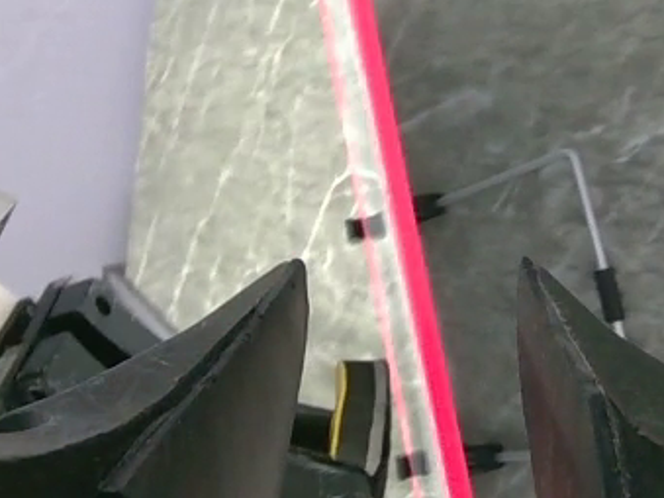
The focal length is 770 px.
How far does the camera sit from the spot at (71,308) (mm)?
266 mm.

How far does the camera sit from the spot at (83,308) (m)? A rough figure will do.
It's roughly 0.27 m from the lens.

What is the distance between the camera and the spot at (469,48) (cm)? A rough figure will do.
It's roughly 43 cm from the lens.

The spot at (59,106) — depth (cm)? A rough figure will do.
I'd estimate 80 cm.

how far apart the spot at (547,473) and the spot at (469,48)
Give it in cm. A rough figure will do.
Close to 36 cm.

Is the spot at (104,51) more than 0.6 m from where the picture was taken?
Yes

